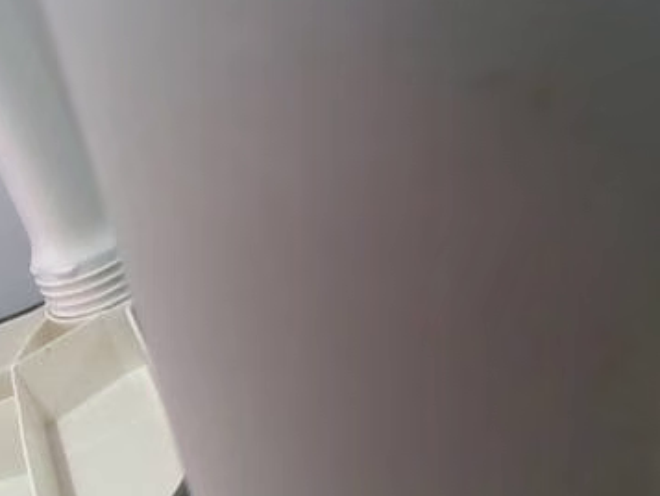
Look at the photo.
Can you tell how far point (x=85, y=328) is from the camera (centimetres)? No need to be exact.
32 cm
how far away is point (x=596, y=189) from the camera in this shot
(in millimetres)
45 mm
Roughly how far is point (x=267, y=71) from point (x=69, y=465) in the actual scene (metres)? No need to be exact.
0.25 m
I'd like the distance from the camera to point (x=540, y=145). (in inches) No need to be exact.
2 in
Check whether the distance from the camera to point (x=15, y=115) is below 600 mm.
yes
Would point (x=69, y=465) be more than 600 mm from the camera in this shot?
no
